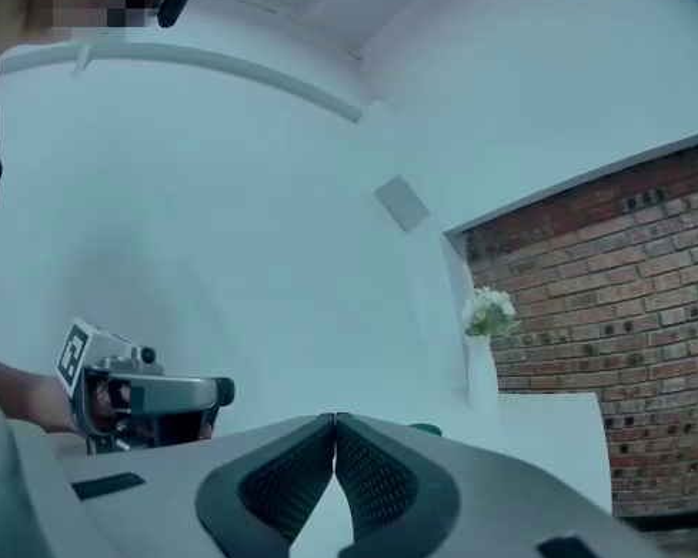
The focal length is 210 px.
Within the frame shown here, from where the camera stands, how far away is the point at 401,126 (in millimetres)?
927

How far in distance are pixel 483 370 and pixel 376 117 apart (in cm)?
112.7

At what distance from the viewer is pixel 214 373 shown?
1.290 ft

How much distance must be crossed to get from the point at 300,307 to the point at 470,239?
77.9 centimetres

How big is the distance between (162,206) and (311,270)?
1.402 feet

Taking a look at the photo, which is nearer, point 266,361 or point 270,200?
point 266,361

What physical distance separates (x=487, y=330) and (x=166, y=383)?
67.4 centimetres

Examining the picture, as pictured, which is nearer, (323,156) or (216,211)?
(216,211)

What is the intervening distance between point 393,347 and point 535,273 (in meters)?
0.608

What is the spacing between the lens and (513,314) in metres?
0.519

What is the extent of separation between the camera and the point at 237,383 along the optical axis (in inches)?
16.33

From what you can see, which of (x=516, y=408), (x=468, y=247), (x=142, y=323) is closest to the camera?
(x=142, y=323)

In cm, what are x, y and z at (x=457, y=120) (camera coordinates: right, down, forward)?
(46.0, -67.7, 76.6)

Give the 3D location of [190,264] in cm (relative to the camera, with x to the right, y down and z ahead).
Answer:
(-36.0, -4.0, 42.2)

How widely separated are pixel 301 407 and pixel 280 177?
673 millimetres

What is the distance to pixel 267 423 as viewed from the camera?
1.390 ft

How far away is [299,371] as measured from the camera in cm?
51.0

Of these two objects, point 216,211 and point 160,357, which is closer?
point 160,357

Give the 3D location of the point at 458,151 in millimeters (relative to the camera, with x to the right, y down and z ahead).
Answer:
(447, -523, 775)

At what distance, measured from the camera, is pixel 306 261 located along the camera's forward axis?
609 mm

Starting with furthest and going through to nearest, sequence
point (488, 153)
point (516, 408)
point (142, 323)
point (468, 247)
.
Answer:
point (468, 247), point (488, 153), point (516, 408), point (142, 323)

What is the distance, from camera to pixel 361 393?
60.5cm

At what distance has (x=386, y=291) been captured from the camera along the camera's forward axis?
30.52 inches
